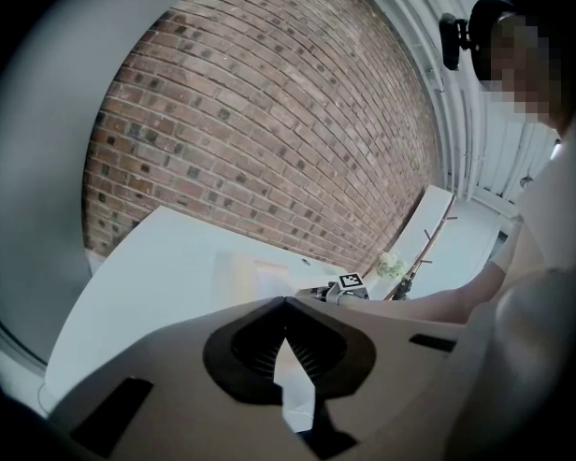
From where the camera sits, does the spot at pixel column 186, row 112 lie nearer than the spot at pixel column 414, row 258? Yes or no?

yes

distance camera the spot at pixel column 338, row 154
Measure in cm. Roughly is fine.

63

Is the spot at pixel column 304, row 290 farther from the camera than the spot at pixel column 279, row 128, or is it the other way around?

spot at pixel column 279, row 128

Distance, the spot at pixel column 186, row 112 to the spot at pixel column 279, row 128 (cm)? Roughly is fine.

35

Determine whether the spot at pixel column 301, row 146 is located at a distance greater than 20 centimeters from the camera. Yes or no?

yes

